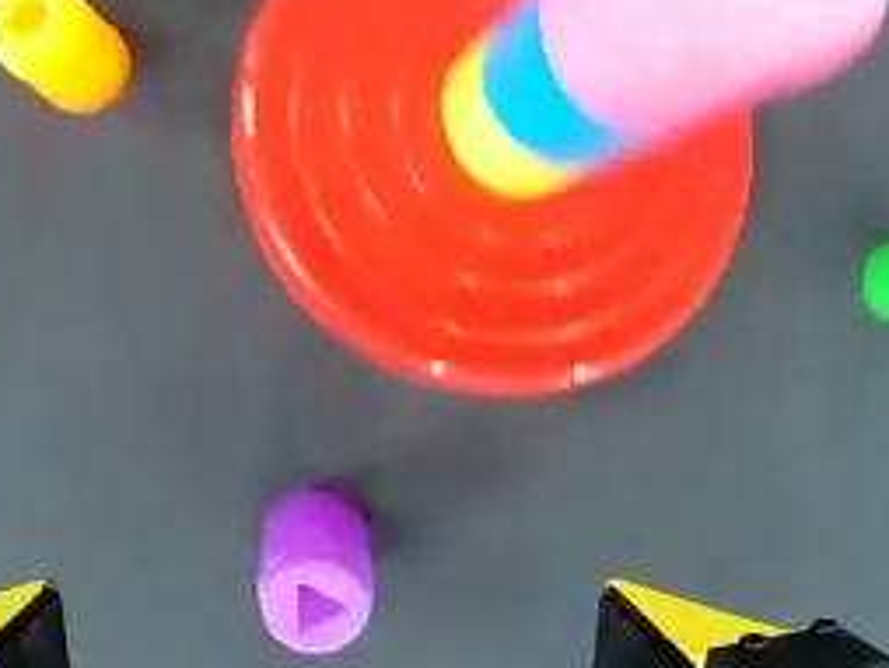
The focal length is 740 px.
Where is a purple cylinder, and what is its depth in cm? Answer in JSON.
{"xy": [316, 568], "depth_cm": 18.7}
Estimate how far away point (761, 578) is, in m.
0.25
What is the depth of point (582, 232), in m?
0.21
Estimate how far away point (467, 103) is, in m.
0.18
